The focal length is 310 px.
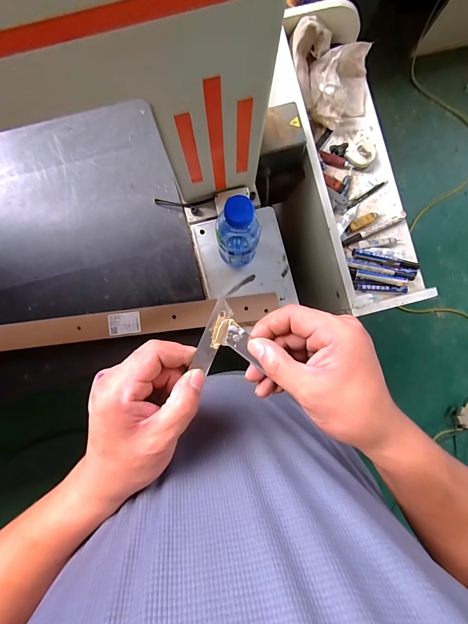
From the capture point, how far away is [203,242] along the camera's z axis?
2.013 ft

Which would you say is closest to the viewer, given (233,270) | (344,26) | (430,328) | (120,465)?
(120,465)

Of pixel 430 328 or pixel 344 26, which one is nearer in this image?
pixel 344 26

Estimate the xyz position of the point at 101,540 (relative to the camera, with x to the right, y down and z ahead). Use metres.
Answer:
(-0.096, 0.166, 0.228)

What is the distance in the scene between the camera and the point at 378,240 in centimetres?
73.6

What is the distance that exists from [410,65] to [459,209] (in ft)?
2.352

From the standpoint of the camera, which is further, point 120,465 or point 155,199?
point 155,199

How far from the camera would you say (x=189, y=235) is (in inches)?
24.78

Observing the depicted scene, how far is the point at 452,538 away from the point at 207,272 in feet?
1.637

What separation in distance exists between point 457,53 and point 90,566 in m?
2.284

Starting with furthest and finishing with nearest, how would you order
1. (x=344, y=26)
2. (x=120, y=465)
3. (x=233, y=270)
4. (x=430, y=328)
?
(x=430, y=328) → (x=344, y=26) → (x=233, y=270) → (x=120, y=465)

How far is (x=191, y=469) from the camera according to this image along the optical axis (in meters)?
0.253

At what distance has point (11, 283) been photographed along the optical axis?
61.0 cm

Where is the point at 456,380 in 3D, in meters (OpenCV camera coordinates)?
(0.970, 0.299, 1.365)

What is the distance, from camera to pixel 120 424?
0.222 meters

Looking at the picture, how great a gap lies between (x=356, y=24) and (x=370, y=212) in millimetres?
420

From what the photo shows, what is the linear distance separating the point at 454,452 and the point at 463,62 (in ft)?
6.053

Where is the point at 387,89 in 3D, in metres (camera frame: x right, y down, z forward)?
(0.722, -1.043, 1.472)

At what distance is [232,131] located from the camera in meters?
0.439

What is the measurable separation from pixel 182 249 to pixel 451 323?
52.04 inches

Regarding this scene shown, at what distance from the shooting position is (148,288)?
617 millimetres

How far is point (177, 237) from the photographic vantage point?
0.629 meters

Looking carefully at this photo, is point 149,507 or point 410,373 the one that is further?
point 410,373
